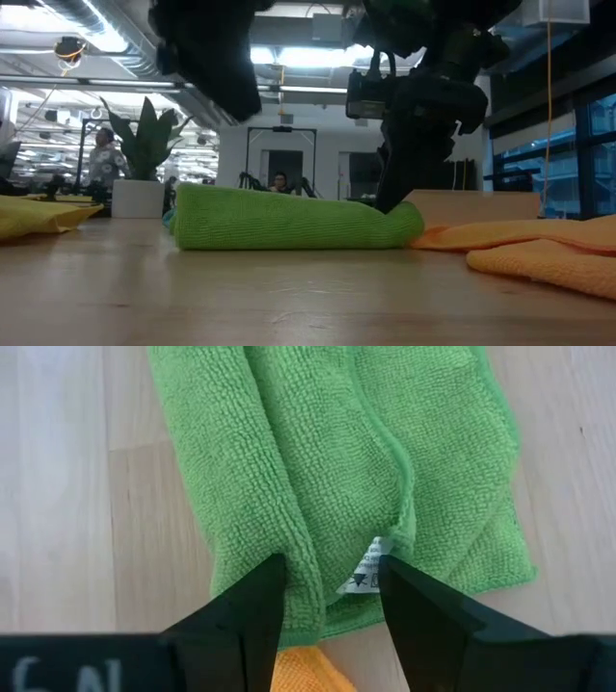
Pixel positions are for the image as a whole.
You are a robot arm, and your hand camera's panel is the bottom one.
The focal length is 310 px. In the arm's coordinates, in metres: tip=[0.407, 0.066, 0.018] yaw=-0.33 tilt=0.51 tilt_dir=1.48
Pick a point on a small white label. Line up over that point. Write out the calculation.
Small white label: at (368, 566)
Where the gripper would land: (338, 573)
Offset right in the picture ≈ 0.011 m
Offset up in the picture ≈ 0.003 m
Picture right, in the arm's axes = (cos(yaw), sin(yaw)) = (cos(-0.33), sin(-0.33)) = (0.946, -0.324)
Picture up, in the arm's axes = (-sin(yaw), cos(yaw)) = (0.324, 0.946)
Move = offset right × picture right + offset up × picture up = 0.011 × (0.946, -0.324) + 0.003 × (0.324, 0.946) = (0.011, -0.001) m
Target = tip + move = (0.407, 0.066) + (0.011, -0.001) = (0.418, 0.065) m
Length of the move = √(0.011² + (-0.001)²) = 0.011 m
Lined up already (within 0.02 m)? 0.011 < 0.02, so yes
